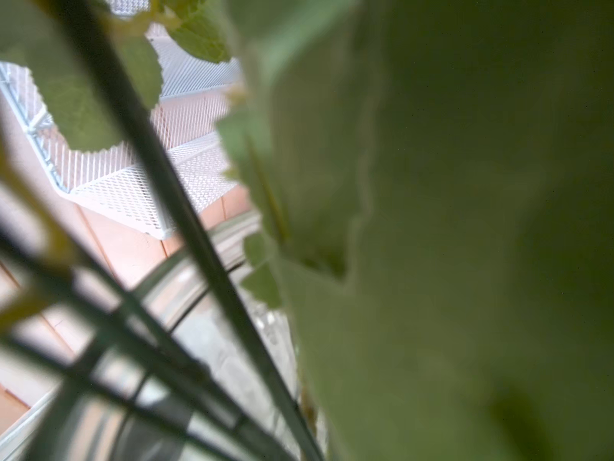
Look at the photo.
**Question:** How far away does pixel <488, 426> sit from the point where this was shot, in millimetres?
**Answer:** Close to 69mm.

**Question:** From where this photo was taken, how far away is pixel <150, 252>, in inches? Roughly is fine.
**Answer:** I'd estimate 14in.

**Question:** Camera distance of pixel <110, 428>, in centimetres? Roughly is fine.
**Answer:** About 21cm.

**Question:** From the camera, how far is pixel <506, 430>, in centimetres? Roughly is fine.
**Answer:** It's about 6cm away.

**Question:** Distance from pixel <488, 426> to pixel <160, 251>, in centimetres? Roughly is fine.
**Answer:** 39cm or so.

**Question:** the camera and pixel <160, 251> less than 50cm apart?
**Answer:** yes

